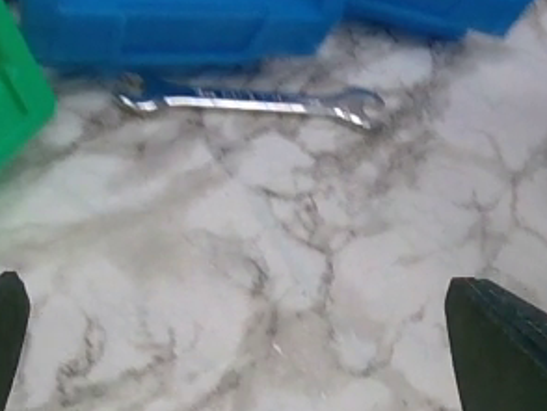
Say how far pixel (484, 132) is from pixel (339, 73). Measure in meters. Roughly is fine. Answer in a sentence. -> It comes to 0.10 m.
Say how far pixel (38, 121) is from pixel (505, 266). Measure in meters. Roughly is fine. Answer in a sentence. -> It comes to 0.24 m.
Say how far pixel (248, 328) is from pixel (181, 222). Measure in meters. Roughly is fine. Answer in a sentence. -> It comes to 0.06 m.
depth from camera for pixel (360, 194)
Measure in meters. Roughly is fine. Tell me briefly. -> Maybe 0.37 m.
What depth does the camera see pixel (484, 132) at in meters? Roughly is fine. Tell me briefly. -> Roughly 0.44 m.
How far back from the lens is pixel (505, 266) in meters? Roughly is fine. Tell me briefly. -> Close to 0.38 m.
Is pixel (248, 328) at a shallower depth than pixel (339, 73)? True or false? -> true
